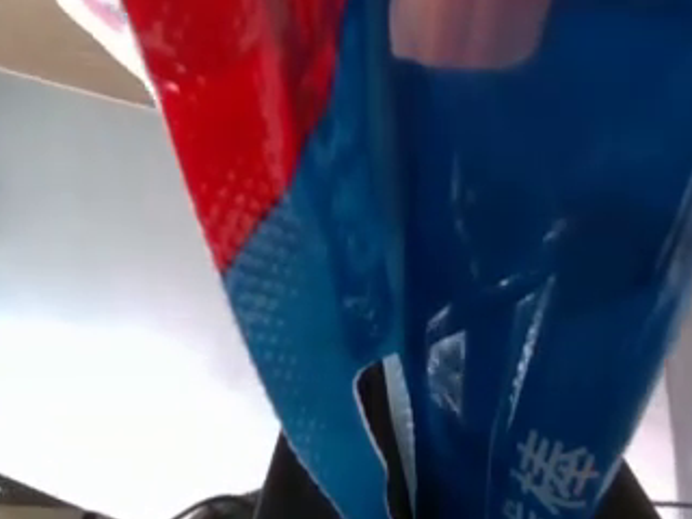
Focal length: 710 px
Please report the distance between the lens and point (197, 314). Roughly is fine. Answer: 1.5 m
Please report the distance between the lens and point (35, 377). Roughly is fine. Answer: 1.8 m
Estimate how far point (57, 433) lies from point (197, 314) in the physical scene. Roughly is fine. Answer: 0.6 m
What is the distance between the camera and point (197, 299)? Roughly is fine. Answer: 1.5 m
In this picture, how far from the camera is point (18, 247)? Roughly is fine. Answer: 1.7 m
Camera distance of point (94, 193)? Roughly is fine. Answer: 1.6 m
Depth reading at point (50, 450)? Roughly is fine. Answer: 1.9 m
Find the real distance, not the image one, between point (50, 450) and point (35, 377). Roughly is fine. Answer: 0.2 m
